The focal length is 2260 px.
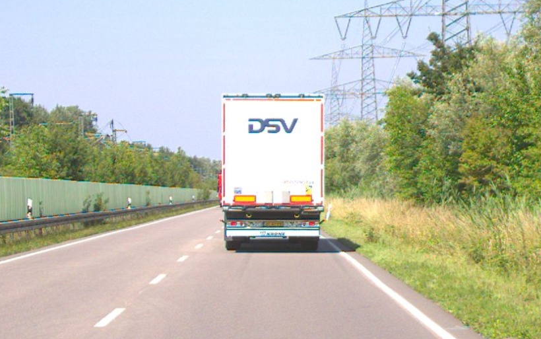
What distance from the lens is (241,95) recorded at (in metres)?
55.2

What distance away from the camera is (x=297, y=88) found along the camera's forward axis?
2188 inches

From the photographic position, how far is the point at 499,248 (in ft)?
155

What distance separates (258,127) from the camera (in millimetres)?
55610

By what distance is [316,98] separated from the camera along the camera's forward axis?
55470mm
